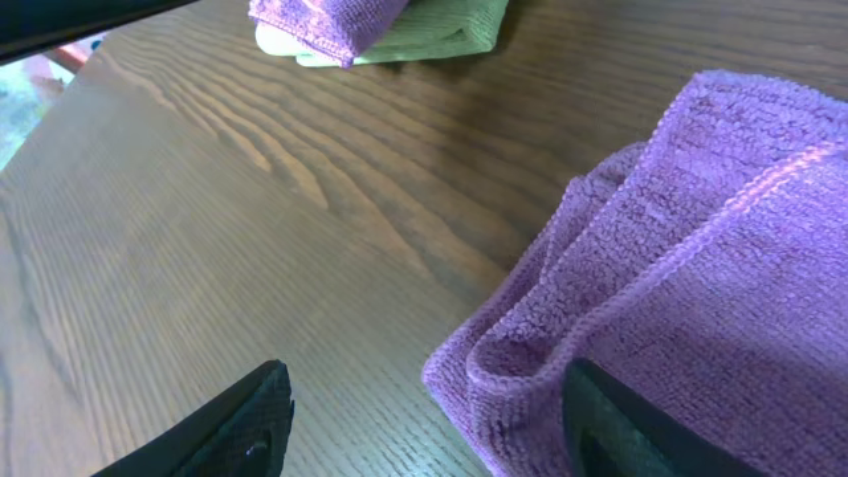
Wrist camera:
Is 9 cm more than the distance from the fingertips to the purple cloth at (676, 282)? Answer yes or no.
Yes.
